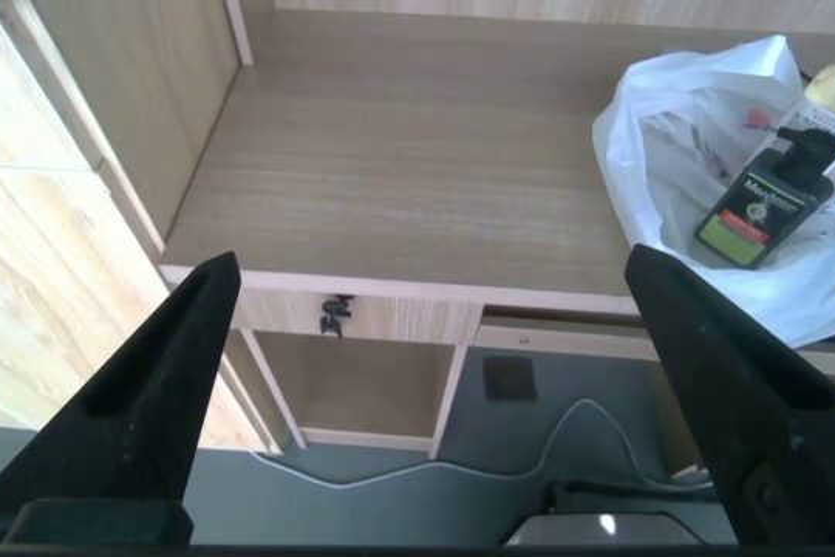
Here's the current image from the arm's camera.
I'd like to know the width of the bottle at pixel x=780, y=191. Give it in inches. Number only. 2.4
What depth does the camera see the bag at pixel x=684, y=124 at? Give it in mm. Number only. 586
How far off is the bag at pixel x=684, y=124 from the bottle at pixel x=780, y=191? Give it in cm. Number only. 19.3
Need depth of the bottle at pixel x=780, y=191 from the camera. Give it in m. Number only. 0.426
